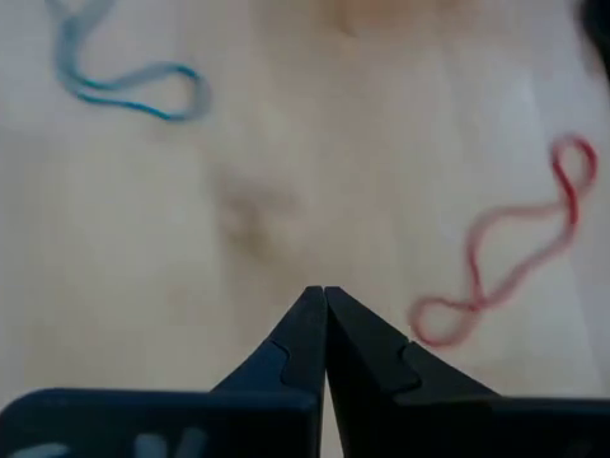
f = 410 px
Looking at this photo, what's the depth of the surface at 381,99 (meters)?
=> It's roughly 0.22 meters from the lens.
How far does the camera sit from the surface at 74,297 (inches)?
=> I'd estimate 8 inches.
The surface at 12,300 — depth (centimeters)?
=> 19 centimeters from the camera.
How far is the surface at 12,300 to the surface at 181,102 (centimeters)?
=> Looks like 13 centimeters.
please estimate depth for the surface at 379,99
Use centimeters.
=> Looks like 22 centimeters.
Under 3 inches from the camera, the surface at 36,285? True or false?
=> False
